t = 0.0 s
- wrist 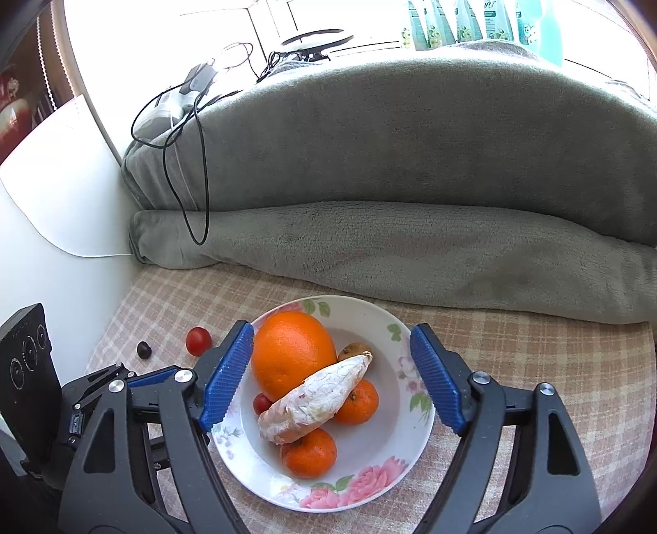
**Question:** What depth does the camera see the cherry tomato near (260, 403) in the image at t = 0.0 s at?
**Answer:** 17.5 cm

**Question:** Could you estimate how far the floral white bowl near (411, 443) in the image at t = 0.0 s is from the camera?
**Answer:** 12.6 cm

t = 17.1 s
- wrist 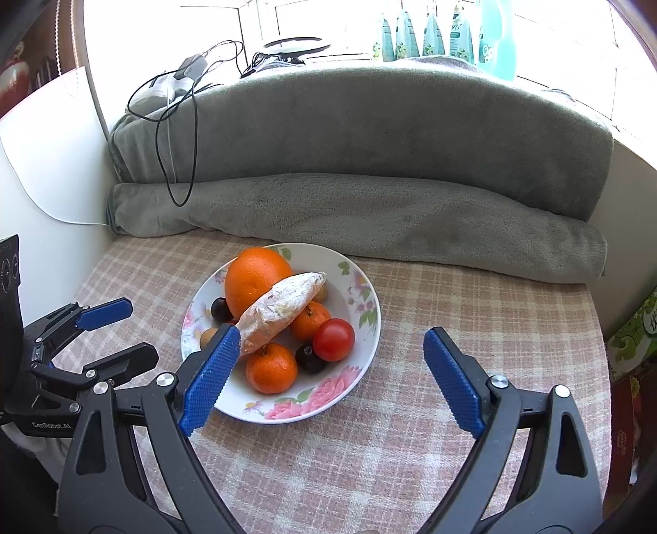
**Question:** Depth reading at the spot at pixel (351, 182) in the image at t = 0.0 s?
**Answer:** 22.6 cm

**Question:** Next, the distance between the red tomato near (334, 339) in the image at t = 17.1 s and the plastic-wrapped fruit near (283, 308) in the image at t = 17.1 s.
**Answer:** 4.3 cm

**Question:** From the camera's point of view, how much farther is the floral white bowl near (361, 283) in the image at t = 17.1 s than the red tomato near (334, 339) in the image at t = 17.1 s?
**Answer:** 4.8 cm

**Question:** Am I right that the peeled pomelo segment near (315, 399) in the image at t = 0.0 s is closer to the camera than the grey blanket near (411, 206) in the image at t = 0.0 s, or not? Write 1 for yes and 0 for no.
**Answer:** 1

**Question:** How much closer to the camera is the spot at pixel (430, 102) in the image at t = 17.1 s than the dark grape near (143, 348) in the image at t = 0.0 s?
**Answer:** 6.4 cm

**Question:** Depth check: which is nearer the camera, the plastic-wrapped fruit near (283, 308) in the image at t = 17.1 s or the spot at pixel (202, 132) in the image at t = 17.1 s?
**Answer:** the plastic-wrapped fruit near (283, 308) in the image at t = 17.1 s

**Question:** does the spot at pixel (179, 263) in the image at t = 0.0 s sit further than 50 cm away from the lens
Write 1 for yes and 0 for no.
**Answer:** 0

